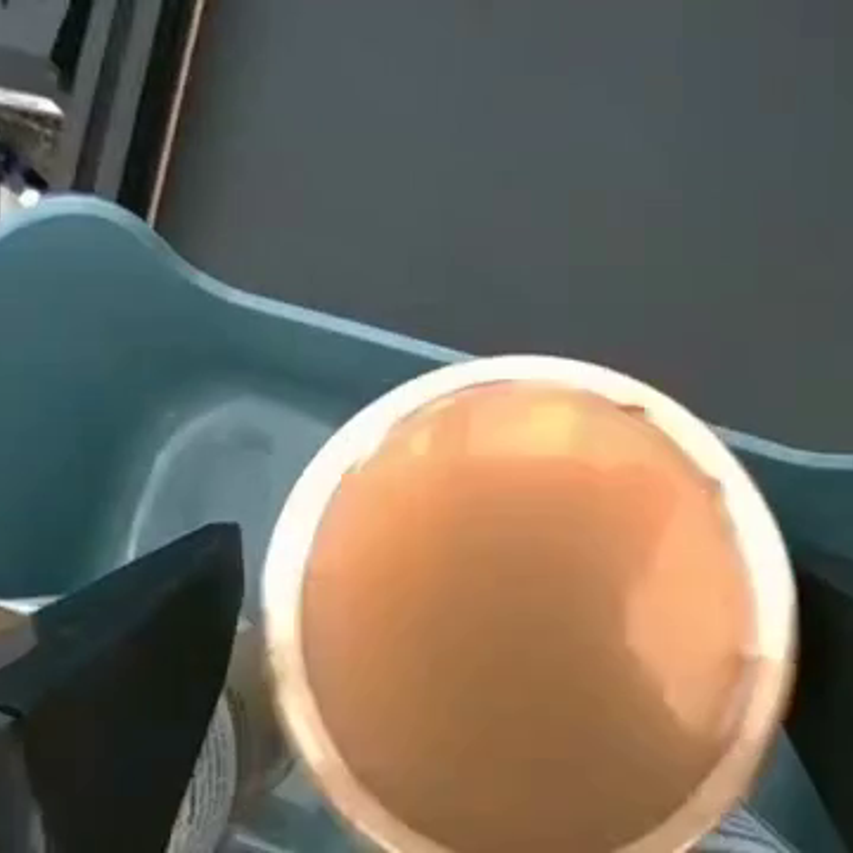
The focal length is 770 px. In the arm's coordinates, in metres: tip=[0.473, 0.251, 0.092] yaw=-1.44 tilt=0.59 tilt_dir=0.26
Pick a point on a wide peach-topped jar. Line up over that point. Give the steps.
Wide peach-topped jar: pixel (524, 603)
Spot straight below the gripper: (494, 567)
Offset right in the picture ≈ 0.003 m
Offset up in the picture ≈ -0.004 m
Picture right, in the arm's axes = (cos(yaw), sin(yaw)) = (cos(-1.44), sin(-1.44)) = (0.130, -0.991)
Picture up, in the arm's axes = (-sin(yaw), cos(yaw)) = (0.991, 0.130)
Move = offset right · picture right + offset up · picture up = 0.003 · (0.130, -0.991) + (-0.004) · (0.991, 0.130) = (-0.004, -0.003) m
Target = tip + move = (0.473, 0.251) + (-0.004, -0.003) = (0.469, 0.248) m
Length of the move = √((-0.004)² + (-0.003)²) = 0.005 m
Lined up already (within 0.02 m)? 0.005 < 0.02, so yes
